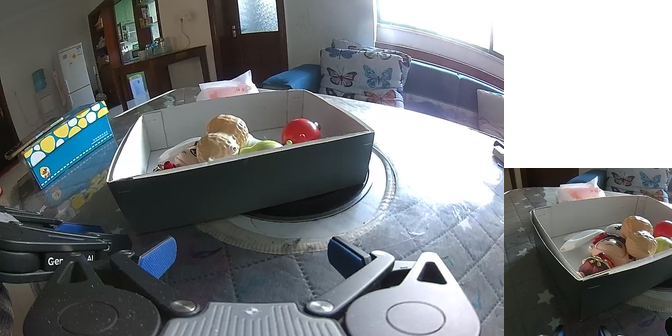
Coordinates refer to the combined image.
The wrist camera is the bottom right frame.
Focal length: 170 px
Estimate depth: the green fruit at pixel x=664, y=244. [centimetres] ~23.7 centimetres
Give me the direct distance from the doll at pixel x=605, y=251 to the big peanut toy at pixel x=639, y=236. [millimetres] ~49 millimetres
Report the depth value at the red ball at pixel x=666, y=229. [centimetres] ~28.3 centimetres
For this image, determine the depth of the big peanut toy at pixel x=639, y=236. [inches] ~8.3 inches
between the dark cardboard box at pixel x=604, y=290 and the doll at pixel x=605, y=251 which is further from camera the doll
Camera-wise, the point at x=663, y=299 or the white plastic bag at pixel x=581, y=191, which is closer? the point at x=663, y=299
